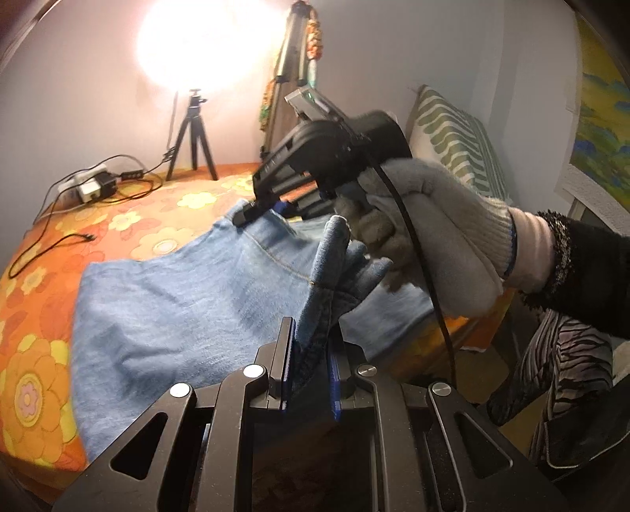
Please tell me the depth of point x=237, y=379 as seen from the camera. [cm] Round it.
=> Point x=237, y=379 appears at a camera distance of 7 centimetres.
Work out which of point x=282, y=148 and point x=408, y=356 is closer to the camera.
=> Between point x=282, y=148 and point x=408, y=356, the one closer to the camera is point x=282, y=148.
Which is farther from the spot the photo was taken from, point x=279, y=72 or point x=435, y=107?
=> Checking point x=279, y=72 against point x=435, y=107, the farther from the camera turns out to be point x=435, y=107.
